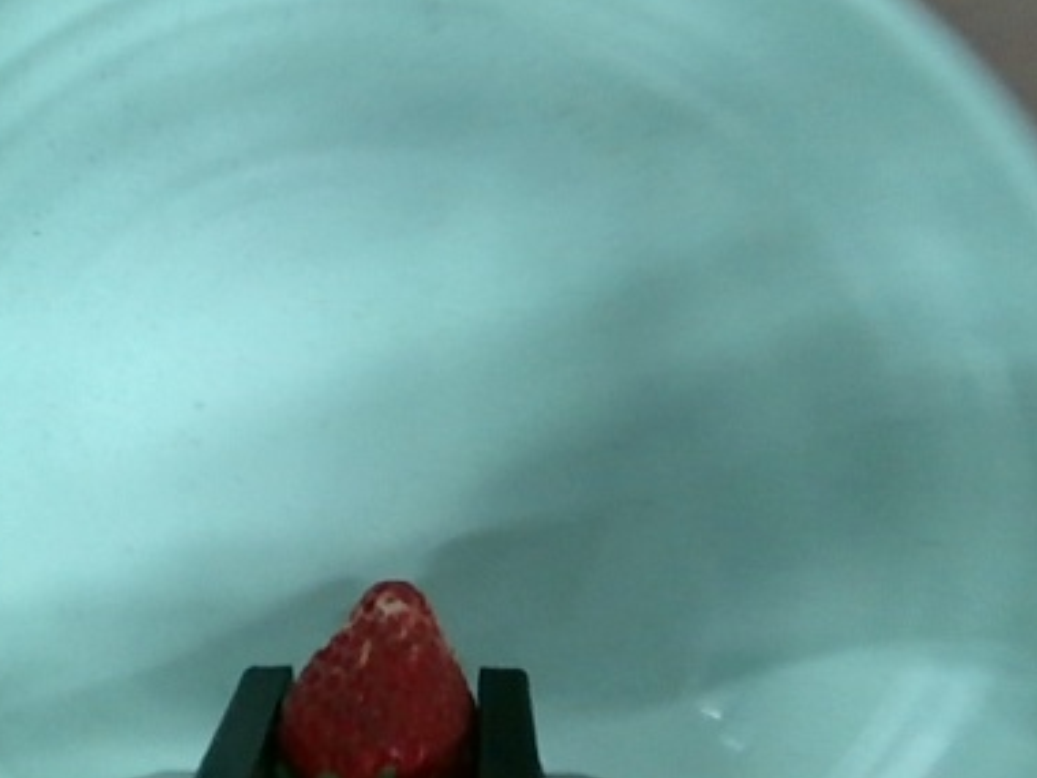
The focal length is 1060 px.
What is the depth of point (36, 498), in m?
0.16
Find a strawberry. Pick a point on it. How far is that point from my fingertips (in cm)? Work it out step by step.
Where the fingertips would meet: at (381, 731), depth ~ 16.4 cm
Strawberry: at (375, 730), depth ~ 13.4 cm
Ahead = object depth - fingertip depth = 13.4 - 16.4 = -3.0 cm
Right of the fingertips ~ 0.1 cm
Down from the fingertips ~ -1.2 cm
Total distance = sqrt(ahead**2 + right**2 + down**2) = sqrt((-3.0)**2 + 0.1**2 + (-1.2)**2) = 3.2 cm
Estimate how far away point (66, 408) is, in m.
0.15
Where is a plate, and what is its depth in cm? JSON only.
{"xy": [290, 203], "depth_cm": 14.4}
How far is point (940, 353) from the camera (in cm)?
13.8
